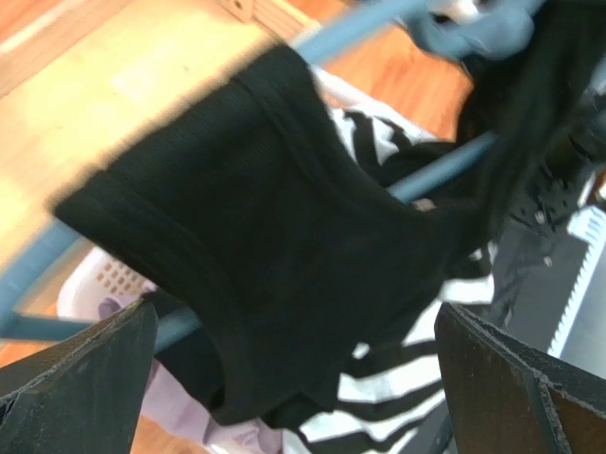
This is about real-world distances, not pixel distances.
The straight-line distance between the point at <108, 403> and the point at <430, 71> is 648 mm.
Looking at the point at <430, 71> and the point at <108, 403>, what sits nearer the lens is the point at <108, 403>.
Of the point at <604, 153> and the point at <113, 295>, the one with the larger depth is the point at <604, 153>.
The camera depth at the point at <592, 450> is 68 mm.
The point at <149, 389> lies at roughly 350 mm from the camera.
